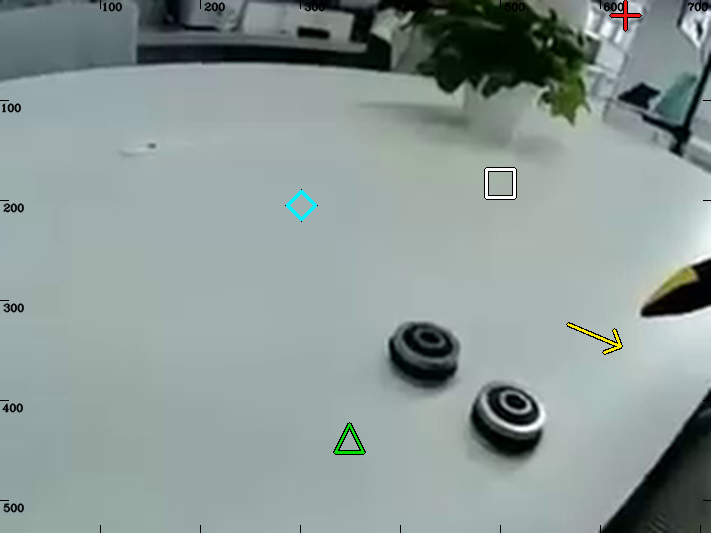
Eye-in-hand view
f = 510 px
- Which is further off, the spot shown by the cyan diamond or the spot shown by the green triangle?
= spot shown by the cyan diamond
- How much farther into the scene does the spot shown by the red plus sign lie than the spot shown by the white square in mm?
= 3399
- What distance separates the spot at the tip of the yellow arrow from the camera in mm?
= 371
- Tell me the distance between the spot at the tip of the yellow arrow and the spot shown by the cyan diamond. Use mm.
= 321
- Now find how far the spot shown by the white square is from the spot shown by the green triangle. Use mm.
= 523
